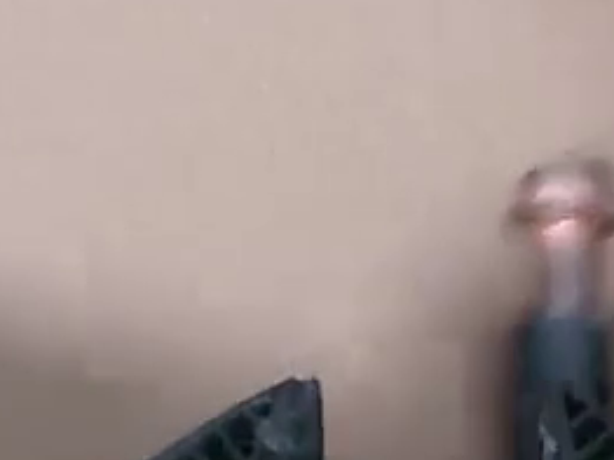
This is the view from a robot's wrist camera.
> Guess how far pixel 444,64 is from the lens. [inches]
7.5 in
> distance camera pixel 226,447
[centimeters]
11.5 cm
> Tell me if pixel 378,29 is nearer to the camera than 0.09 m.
No
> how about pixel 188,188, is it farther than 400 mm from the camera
No
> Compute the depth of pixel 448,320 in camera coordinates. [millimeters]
180 mm
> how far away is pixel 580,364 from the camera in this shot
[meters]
0.167 m
